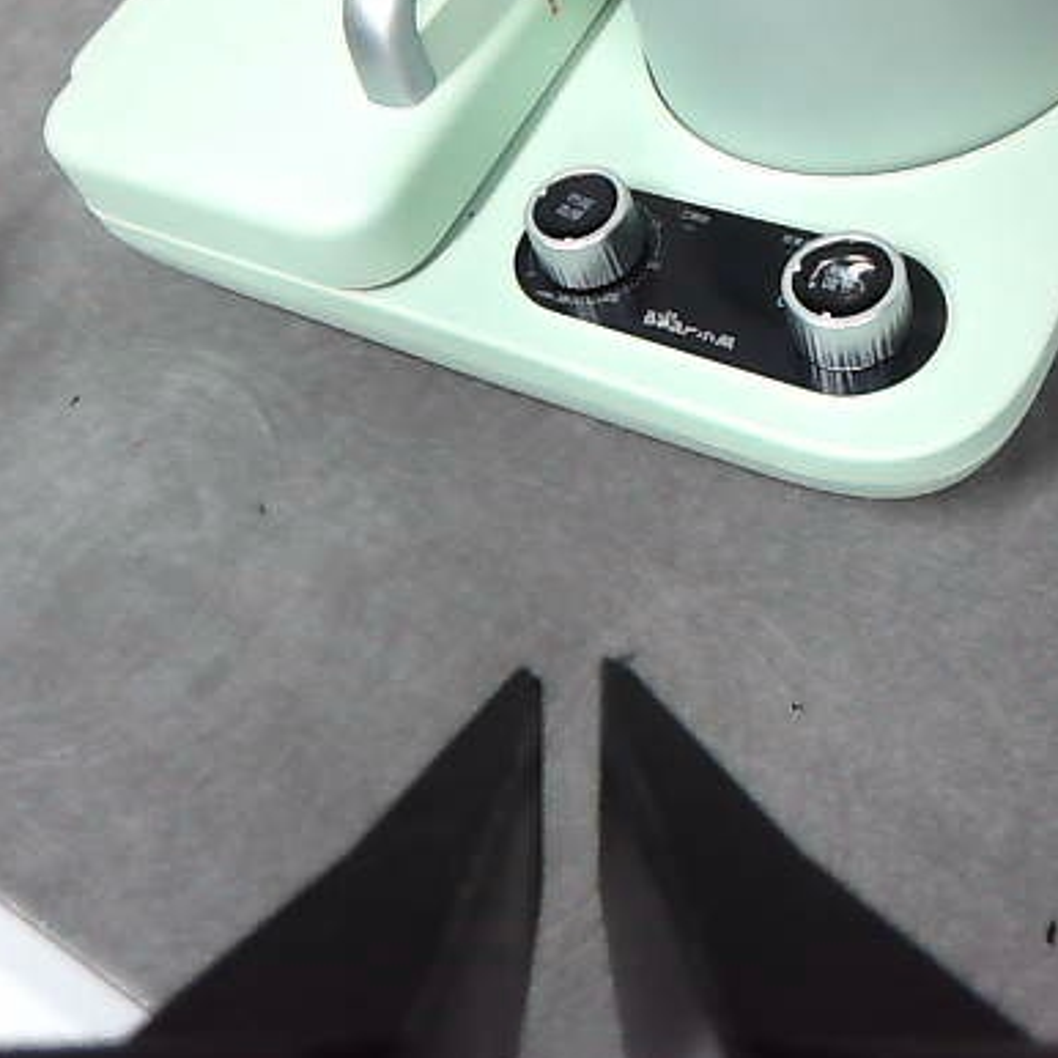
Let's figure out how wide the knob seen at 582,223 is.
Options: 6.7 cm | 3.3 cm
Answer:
3.3 cm
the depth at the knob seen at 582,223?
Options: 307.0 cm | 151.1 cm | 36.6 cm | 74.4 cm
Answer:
36.6 cm
